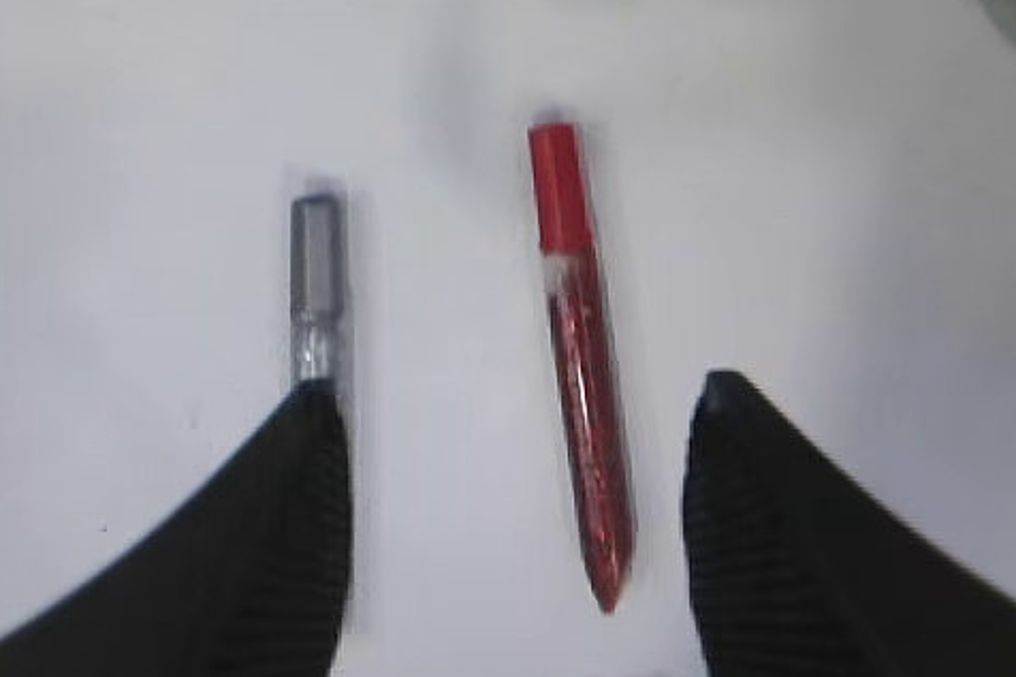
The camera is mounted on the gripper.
In reality, the red glue pen at (575, 351) is 1.6 centimeters wide.
The object referred to as the red glue pen at (575, 351) is roughly 12.3 centimeters long.
Looking through the camera, the silver glue pen at (314, 287) is about 26.8 centimeters away.
